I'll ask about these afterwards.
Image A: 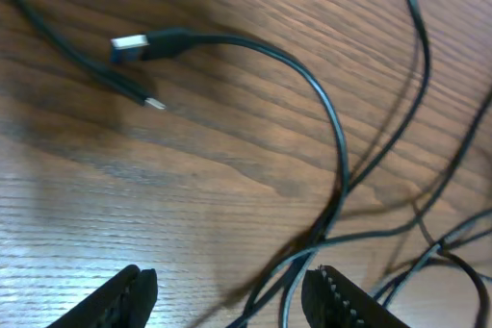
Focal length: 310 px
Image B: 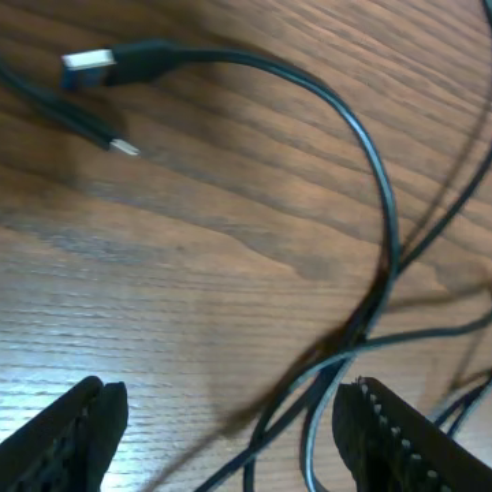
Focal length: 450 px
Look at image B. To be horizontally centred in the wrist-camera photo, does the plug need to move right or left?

Right.

